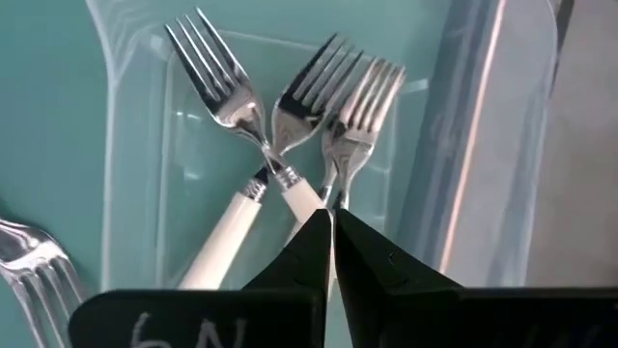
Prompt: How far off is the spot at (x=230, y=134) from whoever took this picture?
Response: 0.158 metres

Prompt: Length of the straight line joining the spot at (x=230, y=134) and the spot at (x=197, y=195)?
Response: 0.034 metres

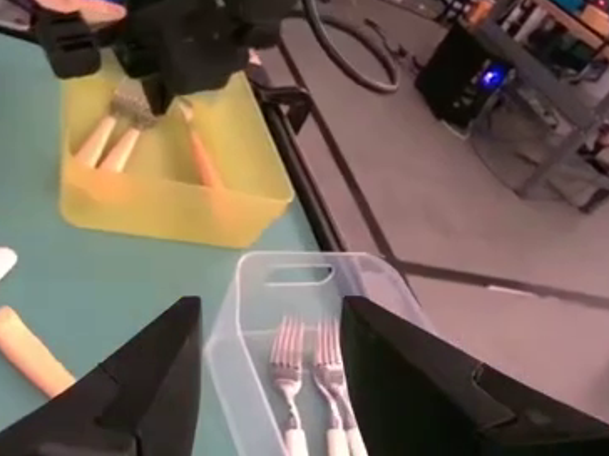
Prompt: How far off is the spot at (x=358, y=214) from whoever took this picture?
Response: 2.333 metres

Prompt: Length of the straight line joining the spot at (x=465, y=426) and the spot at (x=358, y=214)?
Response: 2.275 metres

